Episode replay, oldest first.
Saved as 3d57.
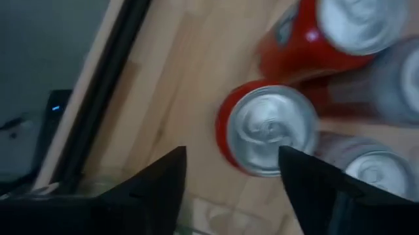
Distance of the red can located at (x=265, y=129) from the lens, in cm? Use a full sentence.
The estimated depth of the red can located at (x=265, y=129) from the camera is 12.2 cm.

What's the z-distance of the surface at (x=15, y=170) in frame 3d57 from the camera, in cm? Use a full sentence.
The surface at (x=15, y=170) in frame 3d57 lies at roughly 103.3 cm from the camera.

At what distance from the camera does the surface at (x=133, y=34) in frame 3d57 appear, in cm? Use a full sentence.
The z-distance from the camera to the surface at (x=133, y=34) in frame 3d57 is 22.9 cm.

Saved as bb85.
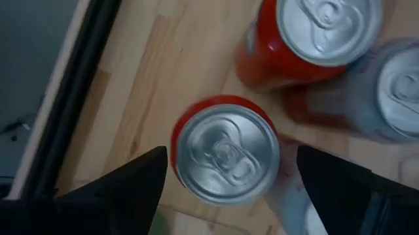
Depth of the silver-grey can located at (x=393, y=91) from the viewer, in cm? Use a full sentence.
The scene depth at the silver-grey can located at (x=393, y=91) is 11.1 cm.

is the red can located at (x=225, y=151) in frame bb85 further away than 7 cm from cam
yes

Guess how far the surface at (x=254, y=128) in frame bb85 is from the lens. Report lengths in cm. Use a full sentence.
The range from the camera to the surface at (x=254, y=128) in frame bb85 is 10.9 cm.

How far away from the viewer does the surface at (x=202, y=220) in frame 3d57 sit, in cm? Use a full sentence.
The camera is separated from the surface at (x=202, y=220) in frame 3d57 by 24.9 cm.

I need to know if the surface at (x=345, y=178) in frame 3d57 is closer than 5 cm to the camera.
no

